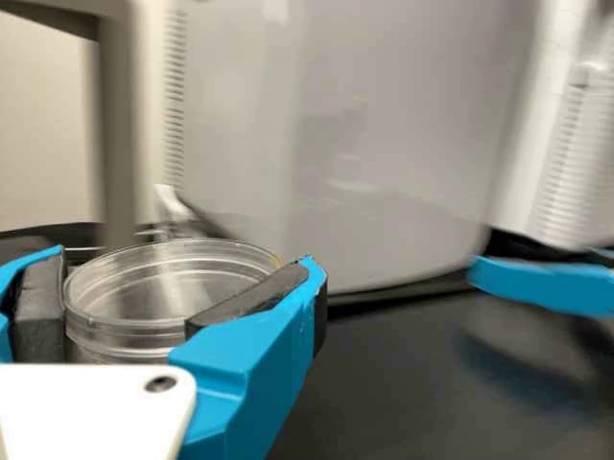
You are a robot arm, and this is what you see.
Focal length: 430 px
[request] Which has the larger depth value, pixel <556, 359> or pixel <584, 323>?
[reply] Pixel <584, 323>, it's more distant.
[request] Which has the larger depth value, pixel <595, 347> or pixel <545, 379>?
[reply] Pixel <595, 347>, it's more distant.
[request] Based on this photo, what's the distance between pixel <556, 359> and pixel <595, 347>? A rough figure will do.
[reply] Somewhere around 48 millimeters.
